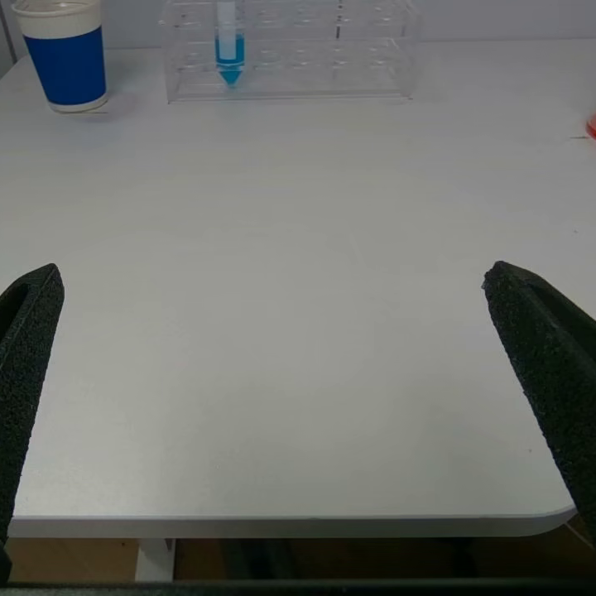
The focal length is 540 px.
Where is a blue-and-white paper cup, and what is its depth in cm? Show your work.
Position in the image: (44, 27)
Endpoints: (32, 57), (103, 52)
Apparent size = sqrt((103 - 32)^2 + (57 - 52)^2) = 71 px
True size ≈ 6.6 cm
Distance from the camera = focal length * true size / apparent size = 540 * 6.6 / 71 = 50.2 cm
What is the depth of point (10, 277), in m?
0.34
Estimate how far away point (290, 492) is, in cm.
22.6
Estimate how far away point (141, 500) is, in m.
0.23
